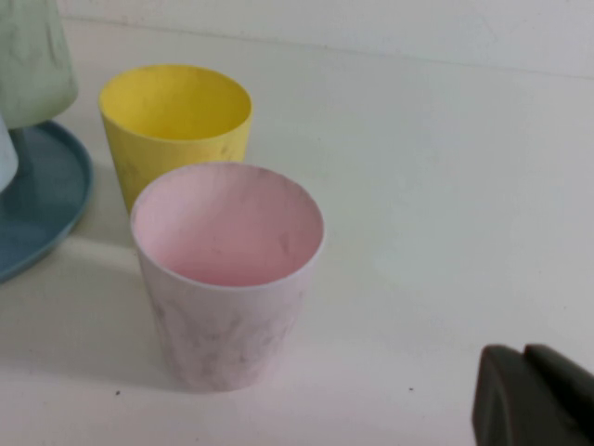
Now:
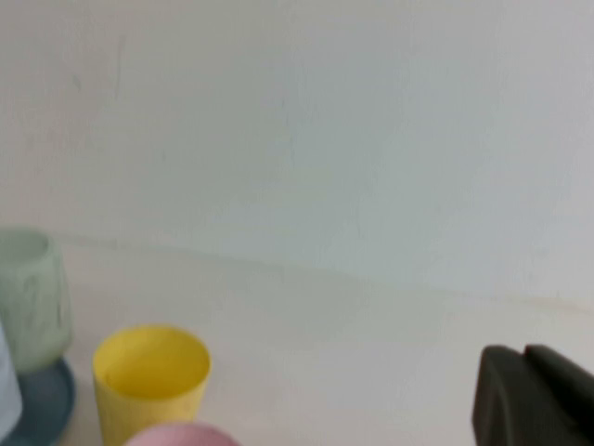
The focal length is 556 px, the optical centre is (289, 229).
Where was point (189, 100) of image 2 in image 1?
out of view
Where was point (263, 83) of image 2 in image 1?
out of view
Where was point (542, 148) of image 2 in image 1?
out of view
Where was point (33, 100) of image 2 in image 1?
out of view
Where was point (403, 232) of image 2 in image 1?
out of view
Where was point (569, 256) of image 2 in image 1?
out of view
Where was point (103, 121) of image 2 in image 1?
out of view
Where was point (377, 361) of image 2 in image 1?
[447, 133]
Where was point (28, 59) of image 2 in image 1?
out of view
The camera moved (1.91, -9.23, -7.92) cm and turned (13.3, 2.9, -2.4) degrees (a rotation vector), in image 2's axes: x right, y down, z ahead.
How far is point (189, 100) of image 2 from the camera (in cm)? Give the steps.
Match in image 1: out of view, so can't triangulate
Estimated depth ≈ 54.7 cm
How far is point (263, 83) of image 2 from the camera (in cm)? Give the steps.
Match in image 1: out of view, so can't triangulate
Estimated depth ≈ 53.8 cm
